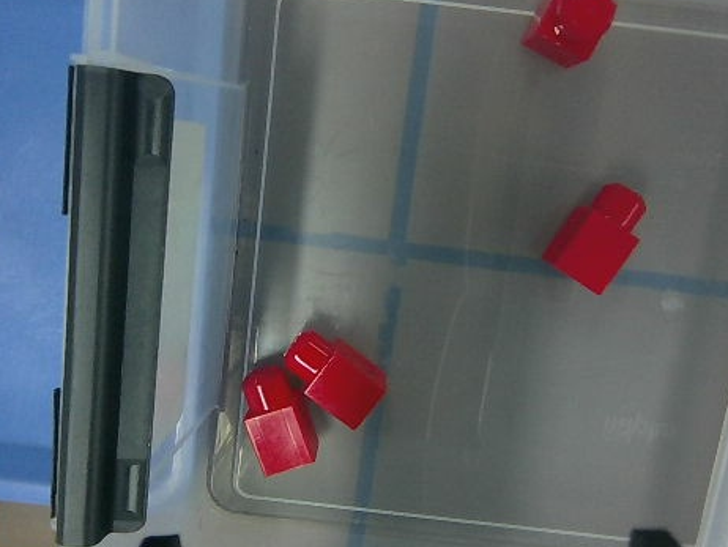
As far as I can tell, point (298, 271) is 43.6 centimeters from the camera.
As far as I can tell, point (413, 10) is 40.8 centimeters from the camera.
As far as I can tell, point (137, 238) is 26.8 centimeters from the camera.
As far as I can tell, point (222, 437) is 45.6 centimeters from the camera.
As far as I can tell, point (673, 234) is 43.2 centimeters from the camera.
